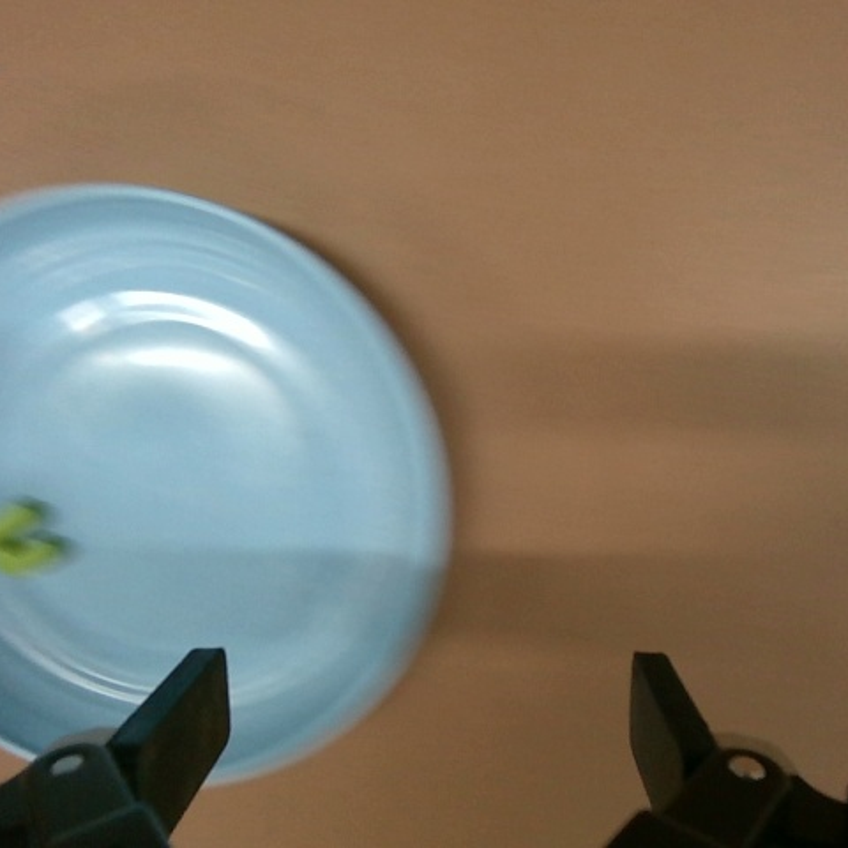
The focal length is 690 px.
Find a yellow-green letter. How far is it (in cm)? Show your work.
Location: (20, 536)
Edge pixels: (4, 508), (39, 569)
Span in pixels = sqrt((39 - 4)**2 + (569 - 508)**2) = 70 px
Actual span ~ 2.5 cm
Depth = focal length * actual span / span in pixels = 690 * 2.5 / 70 = 24.6 cm
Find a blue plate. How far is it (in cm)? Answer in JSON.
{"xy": [219, 458], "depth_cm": 23.7}
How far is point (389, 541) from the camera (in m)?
0.232
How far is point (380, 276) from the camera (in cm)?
23.2
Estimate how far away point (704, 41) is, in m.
0.220
